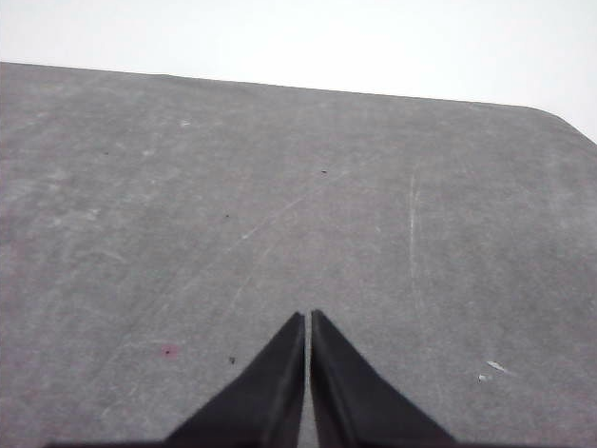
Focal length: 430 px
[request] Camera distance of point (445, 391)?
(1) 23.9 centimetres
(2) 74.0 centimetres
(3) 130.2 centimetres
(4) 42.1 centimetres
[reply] 1
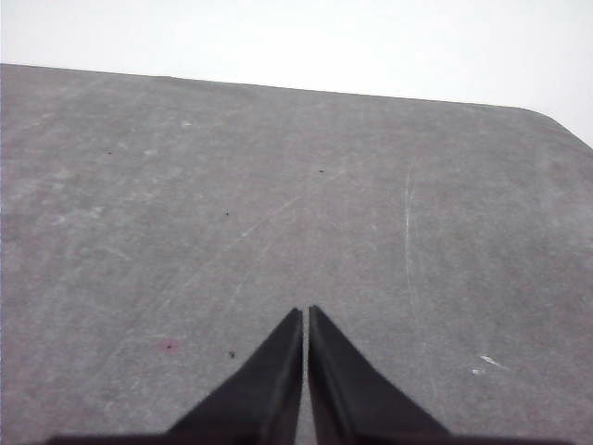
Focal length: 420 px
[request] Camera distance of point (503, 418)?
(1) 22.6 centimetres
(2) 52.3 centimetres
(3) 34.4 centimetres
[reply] 1
